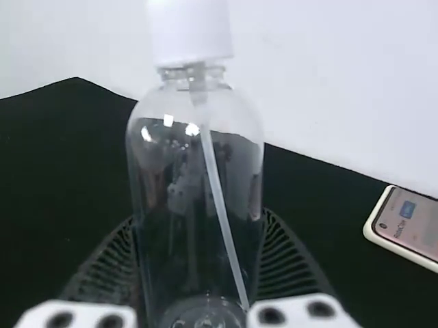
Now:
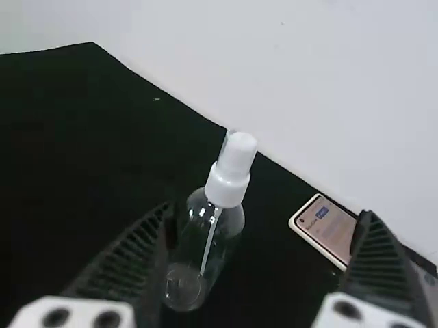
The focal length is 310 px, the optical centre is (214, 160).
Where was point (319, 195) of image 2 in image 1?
[392, 187]
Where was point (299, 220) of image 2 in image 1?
[379, 226]
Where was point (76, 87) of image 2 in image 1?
[56, 124]
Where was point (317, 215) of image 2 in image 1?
[402, 215]
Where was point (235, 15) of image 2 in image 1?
out of view
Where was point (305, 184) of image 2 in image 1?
[368, 177]
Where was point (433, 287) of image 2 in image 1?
out of view
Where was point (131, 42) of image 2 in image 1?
[115, 63]
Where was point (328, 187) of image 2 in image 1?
[398, 175]
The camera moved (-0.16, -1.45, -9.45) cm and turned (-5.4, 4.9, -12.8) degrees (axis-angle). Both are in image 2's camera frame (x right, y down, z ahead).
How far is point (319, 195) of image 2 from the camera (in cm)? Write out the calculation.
Same point in image 1: (392, 187)
Lens distortion: small
Corrected for the turn = (392, 187) rotated by (5.4, -4.9, 12.8) degrees = (351, 191)
Parallax in x = 351 − 319 = 32 px
Pixels from centre = 351 − 214 = 137 px
Depth = (focal length × move right − pixels from centre × move ahead) / parallax = (310 × (-0.16) − 137 × (-9.45)) / 32 = (-49.6 − (-1294.65)) / 32 = 1245.05 / 32 = 38.9 cm
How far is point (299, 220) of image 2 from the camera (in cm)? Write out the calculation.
Same point in image 1: (379, 226)
Lens distortion: small
Corrected for the turn = (379, 226) rotated by (5.4, -4.9, 12.8) degrees = (330, 224)
Parallax in x = 330 − 299 = 31 px
Pixels from centre = 330 − 214 = 116 px
Depth = (focal length × move right − pixels from centre × move ahead) / parallax = (310 × (-0.16) − 116 × (-9.45)) / 31 = (-49.6 − (-1096.2)) / 31 = 1046.6 / 31 = 33.8 cm
